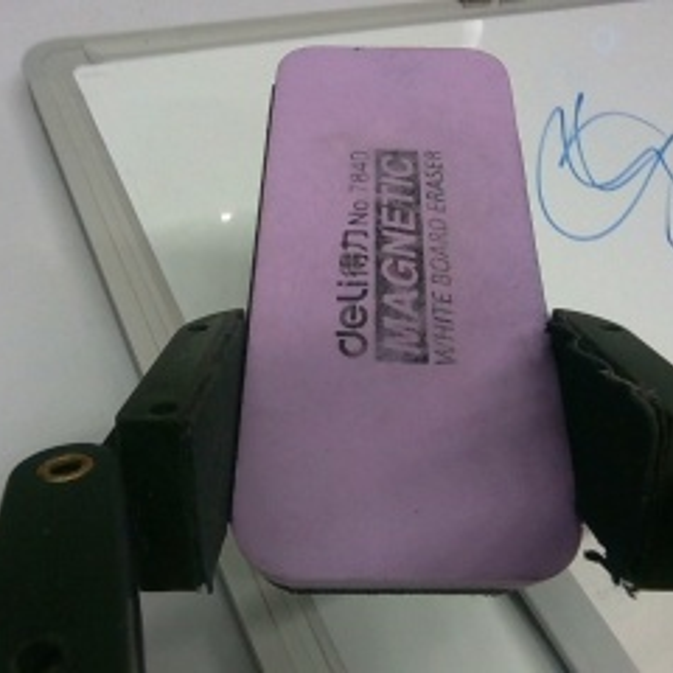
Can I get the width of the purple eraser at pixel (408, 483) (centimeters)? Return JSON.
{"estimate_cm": 4.6}

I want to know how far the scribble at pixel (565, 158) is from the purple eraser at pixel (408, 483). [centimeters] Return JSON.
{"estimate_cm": 22.1}

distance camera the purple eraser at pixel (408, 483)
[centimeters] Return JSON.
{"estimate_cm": 8.5}

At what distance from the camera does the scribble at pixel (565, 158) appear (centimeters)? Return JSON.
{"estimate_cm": 26.3}

